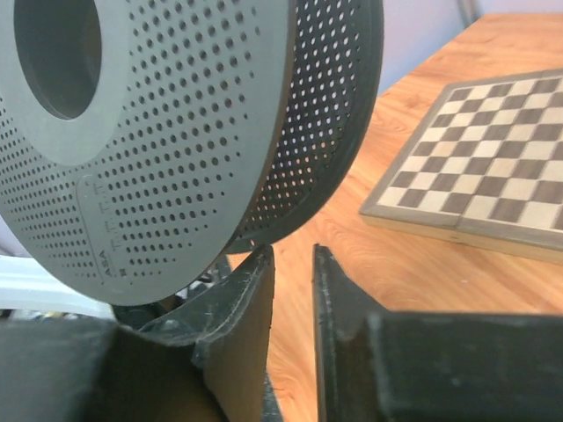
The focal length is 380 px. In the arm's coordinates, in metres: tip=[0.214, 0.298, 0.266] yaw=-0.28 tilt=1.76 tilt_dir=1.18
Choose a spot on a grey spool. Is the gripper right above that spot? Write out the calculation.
Grey spool: pixel (120, 109)
Spot straight below the gripper: (289, 254)
Error right in the image ≈ -0.016 m
Error up in the image ≈ 0.006 m
Image right, in the arm's axes = (cos(yaw), sin(yaw)) = (cos(-0.28), sin(-0.28)) = (0.961, -0.276)
Image up, in the arm's axes = (-sin(yaw), cos(yaw)) = (0.276, 0.961)
Move = error right × image right + error up × image up = -0.016 × (0.961, -0.276) + 0.006 × (0.276, 0.961) = (-0.014, 0.010) m
Target = tip + move = (0.214, 0.298) + (-0.014, 0.010) = (0.200, 0.308) m
Distance to move = √((-0.014)² + 0.010²) = 0.017 m
Lined up (within 0.02 m)? 0.017 < 0.02, so yes
